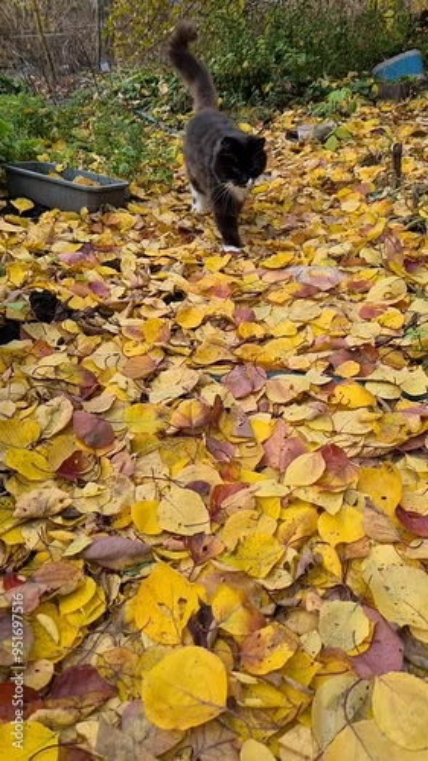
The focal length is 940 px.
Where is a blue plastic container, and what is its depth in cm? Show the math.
Pixel: (399, 66)
Edge pixels: (372, 73), (422, 61)
Apparent size = sqrt((422 - 372)^2 + (73 - 61)^2) = 51 px
True size ≈ 23.0 cm
Distance from the camera = focal length * true size / apparent size = 940 * 23.0 / 51 = 423.9 cm
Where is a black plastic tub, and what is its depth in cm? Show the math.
Pixel: (63, 187)
Edge pixels: (6, 178), (127, 197)
Apparent size = sqrt((127 - 6)^2 + (197 - 178)^2) = 122 px
True size ≈ 35.5 cm
Distance from the camera = focal length * true size / apparent size = 940 * 35.5 / 122 = 273.5 cm
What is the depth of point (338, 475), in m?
1.685
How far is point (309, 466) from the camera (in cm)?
169.4
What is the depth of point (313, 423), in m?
1.800
